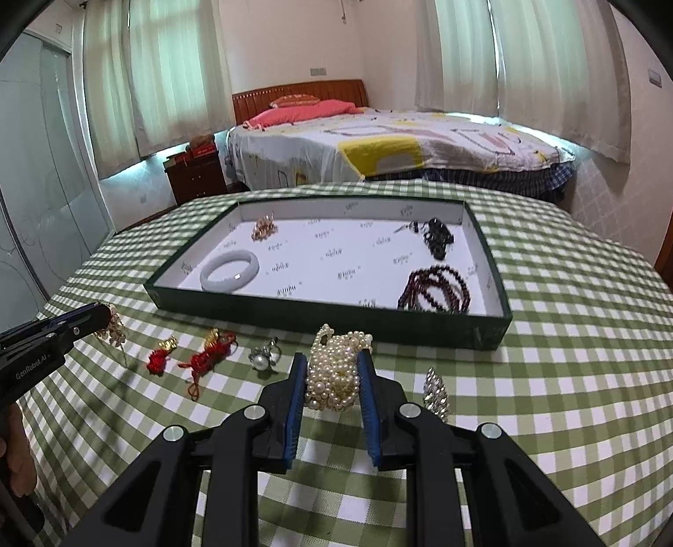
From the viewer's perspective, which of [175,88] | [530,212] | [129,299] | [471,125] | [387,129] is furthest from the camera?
[175,88]

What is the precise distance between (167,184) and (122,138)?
2.194 feet

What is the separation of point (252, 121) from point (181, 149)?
69.1 cm

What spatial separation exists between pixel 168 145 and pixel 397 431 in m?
2.563

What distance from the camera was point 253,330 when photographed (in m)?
0.213

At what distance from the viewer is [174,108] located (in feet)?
5.582

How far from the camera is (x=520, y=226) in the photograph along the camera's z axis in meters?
0.317

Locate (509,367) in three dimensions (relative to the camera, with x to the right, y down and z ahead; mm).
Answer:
(125, 64, 156)

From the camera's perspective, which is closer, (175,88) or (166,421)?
(166,421)

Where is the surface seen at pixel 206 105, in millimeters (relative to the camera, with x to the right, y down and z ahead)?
(-1109, -1498, 1826)

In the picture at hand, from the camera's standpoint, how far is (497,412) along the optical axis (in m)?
0.131

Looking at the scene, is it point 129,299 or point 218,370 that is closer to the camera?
point 218,370

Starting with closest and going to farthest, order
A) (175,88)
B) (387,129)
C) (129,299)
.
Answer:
1. (129,299)
2. (387,129)
3. (175,88)

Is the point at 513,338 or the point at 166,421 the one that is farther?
the point at 513,338

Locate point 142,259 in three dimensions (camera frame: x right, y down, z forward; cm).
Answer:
(-31.6, -2.9, 35.9)

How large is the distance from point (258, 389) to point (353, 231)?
22.4cm

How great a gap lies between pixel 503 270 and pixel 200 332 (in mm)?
304

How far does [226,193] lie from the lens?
2060 millimetres

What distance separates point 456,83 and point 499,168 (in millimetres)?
1194

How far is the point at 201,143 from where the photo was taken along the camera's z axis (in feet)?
5.976

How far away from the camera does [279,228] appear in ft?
1.190

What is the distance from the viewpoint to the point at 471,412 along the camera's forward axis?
135 mm

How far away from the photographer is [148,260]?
0.350m
